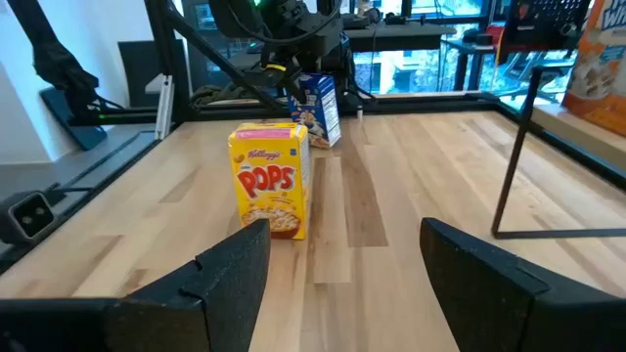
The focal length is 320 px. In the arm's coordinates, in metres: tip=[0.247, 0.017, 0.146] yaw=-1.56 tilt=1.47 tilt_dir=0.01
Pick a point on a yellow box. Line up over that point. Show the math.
Yellow box: at (268, 146)
Spot straight below the gripper: below the picture
Error right in the picture ≈ -0.062 m
Error up in the picture ≈ 0.202 m
Picture right, in the arm's axes = (cos(yaw), sin(yaw)) = (cos(-1.56), sin(-1.56)) = (0.011, -1.000)
Picture up, in the arm's axes = (-sin(yaw), cos(yaw)) = (1.000, 0.011)
Move = error right × picture right + error up × picture up = -0.062 × (0.011, -1.000) + 0.202 × (1.000, 0.011) = (0.201, 0.064) m
New position = tip + move = (0.247, 0.017) + (0.201, 0.064) = (0.448, 0.081) m
Distance to move = √(0.201² + 0.064²) = 0.211 m
Lined up before the move (within 0.02 m)? 0.211 ≥ 0.02, so no
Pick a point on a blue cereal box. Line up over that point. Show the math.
Blue cereal box: at (316, 113)
Spot straight below the gripper: below the picture
Error right in the picture ≈ -0.018 m
Error up in the picture ≈ 0.435 m
Picture right, in the arm's axes = (cos(yaw), sin(yaw)) = (cos(-1.56), sin(-1.56)) = (0.011, -1.000)
Picture up, in the arm's axes = (-sin(yaw), cos(yaw)) = (1.000, 0.011)
Move = error right × picture right + error up × picture up = -0.018 × (0.011, -1.000) + 0.435 × (1.000, 0.011) = (0.435, 0.023) m
New position = tip + move = (0.247, 0.017) + (0.435, 0.023) = (0.682, 0.040) m
Distance to move = √(0.435² + 0.023²) = 0.436 m
Lined up before the move (within 0.02 m)? 0.436 ≥ 0.02, so no
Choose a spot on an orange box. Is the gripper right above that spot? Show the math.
Orange box: at (594, 101)
Spot straight below the gripper: below the picture
Error right in the picture ≈ 0.190 m
Error up in the picture ≈ 0.139 m
Picture right, in the arm's axes = (cos(yaw), sin(yaw)) = (cos(-1.56), sin(-1.56)) = (0.011, -1.000)
Picture up, in the arm's axes = (-sin(yaw), cos(yaw)) = (1.000, 0.011)
Move = error right × picture right + error up × picture up = 0.190 × (0.011, -1.000) + 0.139 × (1.000, 0.011) = (0.141, -0.188) m
New position = tip + move = (0.247, 0.017) + (0.141, -0.188) = (0.388, -0.171) m
Distance to move = √(0.141² + (-0.188)²) = 0.235 m
Lined up (within 0.02 m)? 0.235 ≥ 0.02, so no
